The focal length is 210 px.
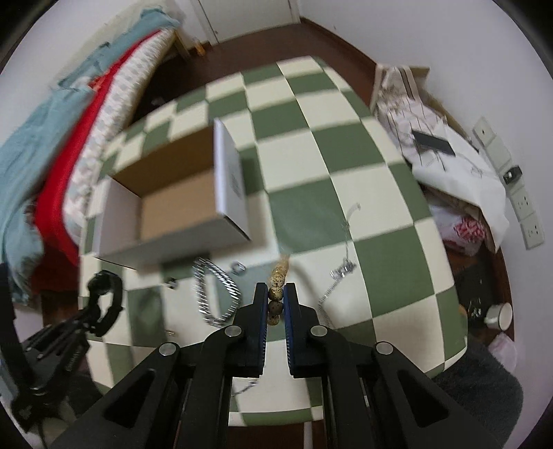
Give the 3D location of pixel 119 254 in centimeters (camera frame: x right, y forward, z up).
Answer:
(-17.2, 18.9, -2.2)

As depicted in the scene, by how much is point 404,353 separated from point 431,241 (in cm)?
12.2

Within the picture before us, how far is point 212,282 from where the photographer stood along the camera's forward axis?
0.732 ft

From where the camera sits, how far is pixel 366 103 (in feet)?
2.728

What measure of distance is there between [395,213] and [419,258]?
0.056m

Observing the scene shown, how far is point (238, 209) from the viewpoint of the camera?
205 millimetres

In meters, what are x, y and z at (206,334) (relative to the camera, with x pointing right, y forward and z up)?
(-0.075, 0.206, -0.108)

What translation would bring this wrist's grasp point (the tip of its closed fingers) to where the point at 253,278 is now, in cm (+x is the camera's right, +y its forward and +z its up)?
(-2.3, 8.7, -0.8)

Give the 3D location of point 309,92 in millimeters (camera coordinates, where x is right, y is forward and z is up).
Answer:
(56, 289, 232)

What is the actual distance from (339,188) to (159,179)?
23.8 centimetres

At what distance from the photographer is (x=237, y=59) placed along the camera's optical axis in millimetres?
1193

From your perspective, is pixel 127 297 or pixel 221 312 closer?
pixel 221 312

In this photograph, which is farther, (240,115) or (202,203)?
(240,115)

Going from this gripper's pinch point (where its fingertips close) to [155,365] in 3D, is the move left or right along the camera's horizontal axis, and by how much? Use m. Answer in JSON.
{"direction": "left", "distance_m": 0.039}

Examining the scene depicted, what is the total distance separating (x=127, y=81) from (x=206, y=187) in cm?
86.8

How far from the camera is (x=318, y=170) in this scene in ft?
0.787

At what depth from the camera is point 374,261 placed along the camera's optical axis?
0.197 m

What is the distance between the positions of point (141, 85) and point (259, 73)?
27.79 inches

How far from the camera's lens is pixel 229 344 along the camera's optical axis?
6.7cm

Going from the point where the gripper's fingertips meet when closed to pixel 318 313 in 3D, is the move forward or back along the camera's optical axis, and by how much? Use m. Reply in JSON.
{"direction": "forward", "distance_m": 0.063}

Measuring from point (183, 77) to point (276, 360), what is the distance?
6.378 ft

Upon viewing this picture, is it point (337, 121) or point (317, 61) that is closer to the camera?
point (337, 121)

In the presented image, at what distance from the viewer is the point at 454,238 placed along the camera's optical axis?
46.4cm

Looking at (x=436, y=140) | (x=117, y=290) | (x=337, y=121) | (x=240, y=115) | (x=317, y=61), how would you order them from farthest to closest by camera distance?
1. (x=436, y=140)
2. (x=317, y=61)
3. (x=240, y=115)
4. (x=337, y=121)
5. (x=117, y=290)

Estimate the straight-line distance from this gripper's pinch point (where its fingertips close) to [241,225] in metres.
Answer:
0.092

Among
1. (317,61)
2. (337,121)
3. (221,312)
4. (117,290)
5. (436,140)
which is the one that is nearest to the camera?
(117,290)

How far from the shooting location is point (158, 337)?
0.702 feet
